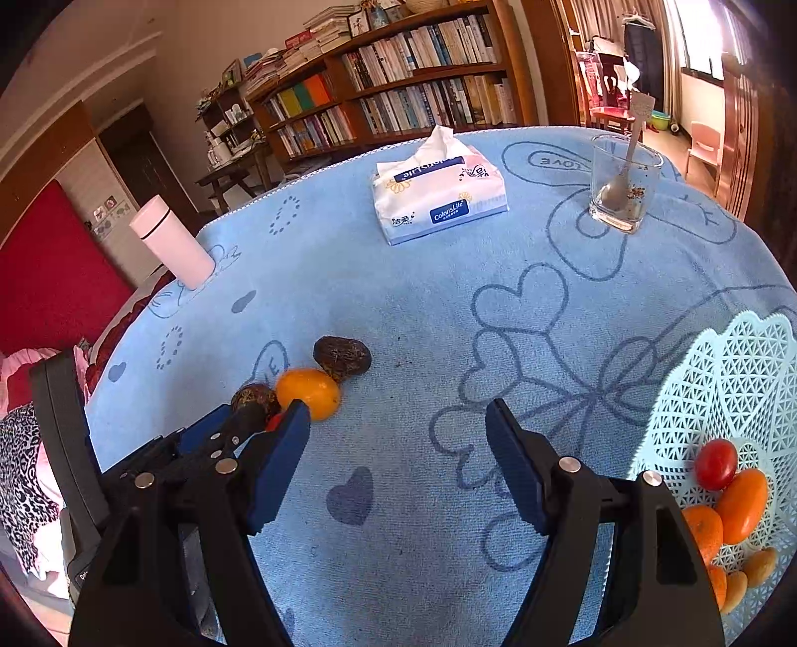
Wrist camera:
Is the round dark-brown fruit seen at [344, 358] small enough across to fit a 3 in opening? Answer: Yes.
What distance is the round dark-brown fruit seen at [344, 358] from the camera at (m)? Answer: 0.197 m.
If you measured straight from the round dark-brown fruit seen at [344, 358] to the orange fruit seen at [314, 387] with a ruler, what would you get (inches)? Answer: 1.1 in.
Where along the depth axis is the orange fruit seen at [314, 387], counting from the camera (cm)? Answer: 18.7 cm.
